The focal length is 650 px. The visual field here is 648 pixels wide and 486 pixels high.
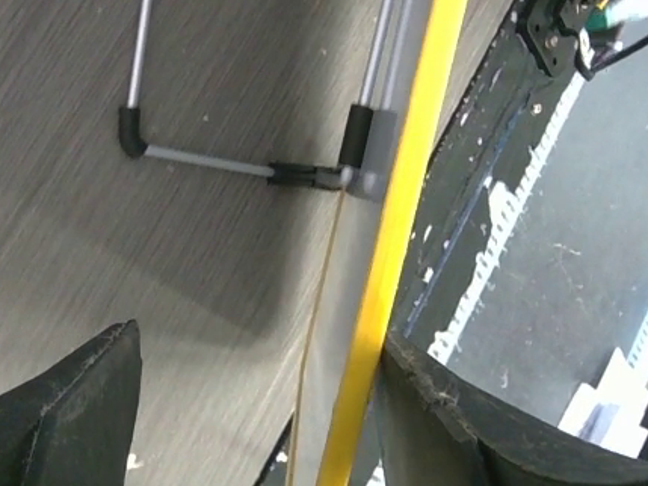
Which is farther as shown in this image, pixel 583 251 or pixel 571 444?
pixel 583 251

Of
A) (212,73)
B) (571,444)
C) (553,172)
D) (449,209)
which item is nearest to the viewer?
(571,444)

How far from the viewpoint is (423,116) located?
0.13 m

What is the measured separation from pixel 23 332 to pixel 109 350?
0.21m

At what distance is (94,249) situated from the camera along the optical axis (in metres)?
0.32

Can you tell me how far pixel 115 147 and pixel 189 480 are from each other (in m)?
0.21

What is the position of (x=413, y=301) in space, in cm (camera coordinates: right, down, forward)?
(6.7, 4.5, 50.7)

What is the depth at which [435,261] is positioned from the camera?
1.699 ft

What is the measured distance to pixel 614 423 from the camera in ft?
2.42

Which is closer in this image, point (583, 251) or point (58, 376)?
point (58, 376)

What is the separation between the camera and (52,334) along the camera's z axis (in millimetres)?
312

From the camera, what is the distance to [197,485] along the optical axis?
39.2 cm

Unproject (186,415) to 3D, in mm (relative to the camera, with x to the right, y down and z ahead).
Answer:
(-82, 102, 377)

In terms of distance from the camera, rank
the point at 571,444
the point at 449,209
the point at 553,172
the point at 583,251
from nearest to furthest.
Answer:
1. the point at 571,444
2. the point at 449,209
3. the point at 553,172
4. the point at 583,251

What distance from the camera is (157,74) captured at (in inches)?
12.96

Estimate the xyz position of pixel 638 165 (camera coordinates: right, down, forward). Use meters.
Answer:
(0.334, -0.083, 0.732)

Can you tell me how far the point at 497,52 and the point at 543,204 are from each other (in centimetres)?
15.5

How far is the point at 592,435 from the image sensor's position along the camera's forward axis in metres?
0.74

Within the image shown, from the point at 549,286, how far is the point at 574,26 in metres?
0.23

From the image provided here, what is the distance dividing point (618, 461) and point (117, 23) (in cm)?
29.9

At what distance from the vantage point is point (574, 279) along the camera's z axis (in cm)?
67.9

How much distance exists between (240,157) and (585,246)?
17.34 inches

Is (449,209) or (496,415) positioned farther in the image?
(449,209)
